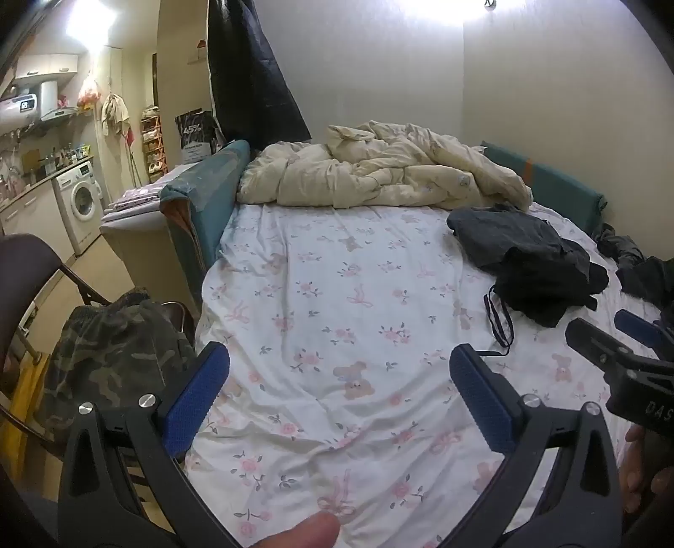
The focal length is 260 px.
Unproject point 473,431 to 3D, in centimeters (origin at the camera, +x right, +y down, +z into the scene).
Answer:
(18.0, 21.2, 26.4)

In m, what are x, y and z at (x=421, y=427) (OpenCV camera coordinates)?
(0.106, 0.199, 0.278)

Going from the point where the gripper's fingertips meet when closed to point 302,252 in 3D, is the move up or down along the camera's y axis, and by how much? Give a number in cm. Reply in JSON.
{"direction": "up", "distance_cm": 8.3}

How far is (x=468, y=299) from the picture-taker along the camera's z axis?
0.479m

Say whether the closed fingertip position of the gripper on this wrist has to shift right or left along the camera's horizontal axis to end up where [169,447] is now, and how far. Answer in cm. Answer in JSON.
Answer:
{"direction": "left", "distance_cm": 5.1}

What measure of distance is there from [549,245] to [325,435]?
26.75 inches

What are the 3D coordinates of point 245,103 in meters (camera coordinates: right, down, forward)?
(-0.437, -0.795, 0.974)

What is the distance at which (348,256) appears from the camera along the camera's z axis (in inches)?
23.71

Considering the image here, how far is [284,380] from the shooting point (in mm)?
338

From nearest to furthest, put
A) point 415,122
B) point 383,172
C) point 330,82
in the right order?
point 383,172 → point 330,82 → point 415,122

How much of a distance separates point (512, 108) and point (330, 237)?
1.462 m

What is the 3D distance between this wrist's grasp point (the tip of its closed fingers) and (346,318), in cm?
32.2

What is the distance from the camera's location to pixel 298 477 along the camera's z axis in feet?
0.738

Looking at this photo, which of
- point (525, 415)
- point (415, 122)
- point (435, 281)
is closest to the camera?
point (525, 415)

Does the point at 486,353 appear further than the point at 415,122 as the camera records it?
No

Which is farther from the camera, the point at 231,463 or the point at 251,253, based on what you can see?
the point at 251,253

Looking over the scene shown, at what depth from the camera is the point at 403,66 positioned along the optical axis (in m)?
1.279

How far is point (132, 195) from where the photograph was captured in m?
0.666

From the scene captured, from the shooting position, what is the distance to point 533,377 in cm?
31.6

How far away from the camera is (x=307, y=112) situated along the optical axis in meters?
1.370

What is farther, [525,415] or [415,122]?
[415,122]

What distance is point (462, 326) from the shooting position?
425 mm

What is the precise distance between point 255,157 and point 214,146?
1.012ft

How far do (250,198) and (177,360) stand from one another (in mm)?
628

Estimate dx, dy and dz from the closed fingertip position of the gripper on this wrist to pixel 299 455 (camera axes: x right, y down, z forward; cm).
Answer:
(-4.5, 18.0, 11.7)

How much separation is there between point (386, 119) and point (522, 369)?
5.401 ft

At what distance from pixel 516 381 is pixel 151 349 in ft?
1.880
